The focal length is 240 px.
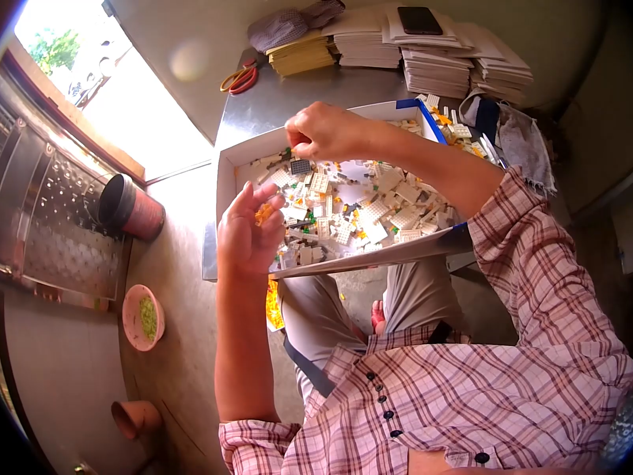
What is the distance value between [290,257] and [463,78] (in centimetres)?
48.3

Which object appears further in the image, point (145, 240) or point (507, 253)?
point (145, 240)

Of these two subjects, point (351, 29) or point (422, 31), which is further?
point (351, 29)

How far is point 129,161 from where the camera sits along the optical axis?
149.4 centimetres

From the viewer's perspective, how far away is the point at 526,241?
0.655 ft

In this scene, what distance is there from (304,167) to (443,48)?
373mm

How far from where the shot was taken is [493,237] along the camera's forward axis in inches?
9.27

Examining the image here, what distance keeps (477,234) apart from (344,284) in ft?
2.597

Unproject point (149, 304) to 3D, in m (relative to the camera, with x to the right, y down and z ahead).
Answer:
(-0.968, 0.395, 1.128)

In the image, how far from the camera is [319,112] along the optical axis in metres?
0.258

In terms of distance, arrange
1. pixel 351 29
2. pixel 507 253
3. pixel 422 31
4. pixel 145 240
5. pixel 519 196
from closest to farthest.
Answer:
pixel 519 196 → pixel 507 253 → pixel 422 31 → pixel 351 29 → pixel 145 240

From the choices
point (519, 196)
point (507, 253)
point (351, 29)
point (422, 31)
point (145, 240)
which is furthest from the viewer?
point (145, 240)

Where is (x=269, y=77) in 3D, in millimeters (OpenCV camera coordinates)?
(-129, -412, 527)

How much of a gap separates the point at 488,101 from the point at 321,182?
0.385 metres

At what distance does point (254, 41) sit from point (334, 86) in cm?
26.7

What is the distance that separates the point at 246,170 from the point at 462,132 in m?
0.404

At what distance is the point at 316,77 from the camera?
0.493 metres

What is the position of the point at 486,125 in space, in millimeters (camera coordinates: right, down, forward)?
(330, -214, 352)

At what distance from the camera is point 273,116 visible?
45.9 centimetres

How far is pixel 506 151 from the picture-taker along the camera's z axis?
0.338 meters

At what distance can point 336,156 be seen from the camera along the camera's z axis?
27.4 cm

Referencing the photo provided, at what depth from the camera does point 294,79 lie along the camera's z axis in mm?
505
